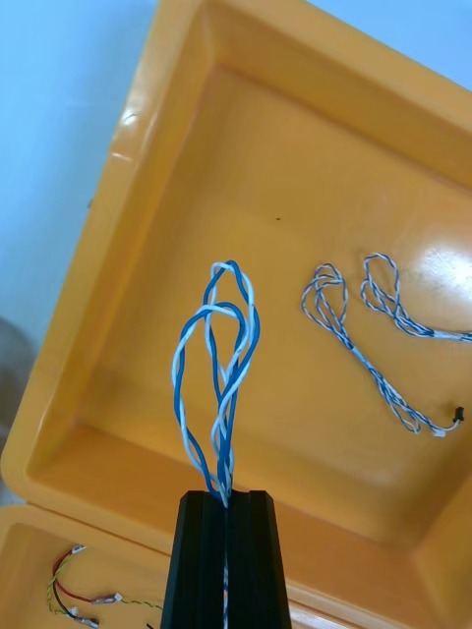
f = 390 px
From where the camera stands, is pixel (326, 578) or pixel (144, 20) closer?
Answer:
Pixel (144, 20)
From where the camera stands, is pixel (320, 76) or pixel (17, 159) closer?
Answer:
Pixel (320, 76)
What's the camera depth reading for pixel (384, 572) in m?
Answer:
0.295 metres
